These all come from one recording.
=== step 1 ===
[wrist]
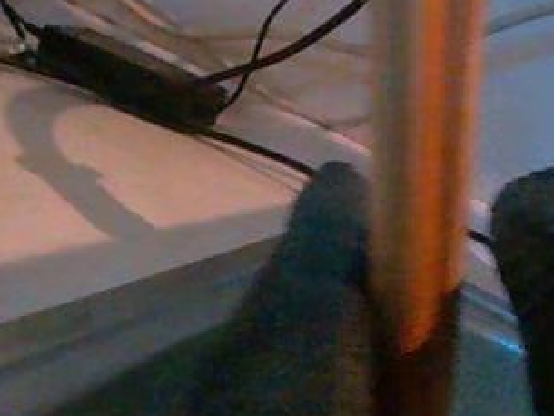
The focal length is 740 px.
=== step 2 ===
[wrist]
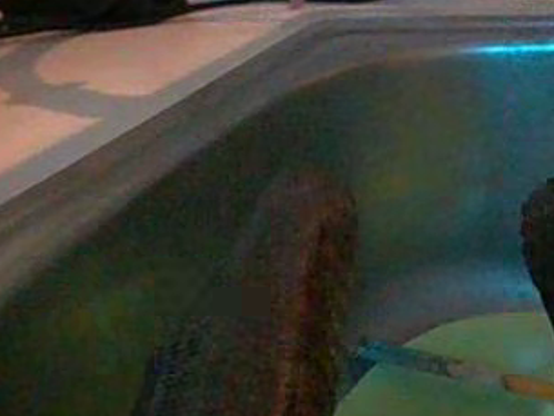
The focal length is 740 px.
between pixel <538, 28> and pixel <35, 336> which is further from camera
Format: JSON {"answer": "pixel <538, 28>"}
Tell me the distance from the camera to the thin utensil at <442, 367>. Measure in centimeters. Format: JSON {"answer_cm": 38.9}
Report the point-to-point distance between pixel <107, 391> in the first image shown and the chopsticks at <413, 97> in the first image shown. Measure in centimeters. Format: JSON {"answer_cm": 21.6}
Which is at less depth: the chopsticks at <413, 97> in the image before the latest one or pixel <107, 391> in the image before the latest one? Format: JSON {"answer": "chopsticks at <413, 97> in the image before the latest one"}
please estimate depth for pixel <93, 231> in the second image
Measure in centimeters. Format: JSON {"answer_cm": 27.4}
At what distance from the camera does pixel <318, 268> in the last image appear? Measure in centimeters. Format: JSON {"answer_cm": 7.7}
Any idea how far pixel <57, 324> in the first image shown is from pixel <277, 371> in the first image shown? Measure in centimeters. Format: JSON {"answer_cm": 21.6}
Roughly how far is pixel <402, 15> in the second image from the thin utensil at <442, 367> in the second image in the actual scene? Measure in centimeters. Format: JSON {"answer_cm": 21.1}
